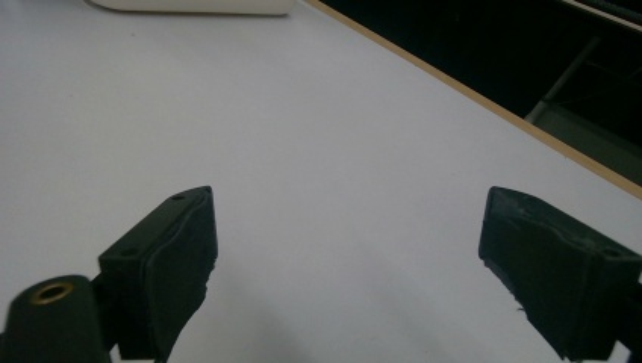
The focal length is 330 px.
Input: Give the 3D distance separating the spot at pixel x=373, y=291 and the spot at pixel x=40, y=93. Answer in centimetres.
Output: Roughly 23.0 centimetres
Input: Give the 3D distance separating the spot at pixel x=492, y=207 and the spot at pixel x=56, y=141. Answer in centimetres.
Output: Roughly 21.1 centimetres
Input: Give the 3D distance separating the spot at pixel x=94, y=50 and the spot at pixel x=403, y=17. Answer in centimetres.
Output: Roughly 140.4 centimetres
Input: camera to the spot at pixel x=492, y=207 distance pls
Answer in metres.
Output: Roughly 0.091 metres
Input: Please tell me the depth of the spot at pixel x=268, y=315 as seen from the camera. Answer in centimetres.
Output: Roughly 13.9 centimetres
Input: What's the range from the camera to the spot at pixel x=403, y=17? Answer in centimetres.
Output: Roughly 140.4 centimetres
